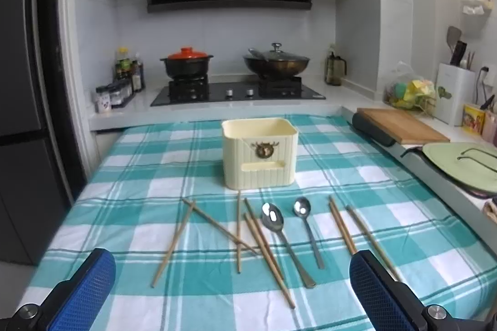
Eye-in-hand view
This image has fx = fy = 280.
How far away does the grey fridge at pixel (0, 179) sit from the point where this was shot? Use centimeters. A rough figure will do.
101 centimeters
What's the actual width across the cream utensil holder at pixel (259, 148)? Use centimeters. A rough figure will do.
16 centimeters
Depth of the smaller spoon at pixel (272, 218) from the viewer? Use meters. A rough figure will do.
0.51 meters
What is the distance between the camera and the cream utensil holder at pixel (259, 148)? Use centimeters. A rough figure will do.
58 centimeters
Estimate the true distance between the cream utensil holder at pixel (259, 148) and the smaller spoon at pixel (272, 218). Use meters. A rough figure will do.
0.15 meters
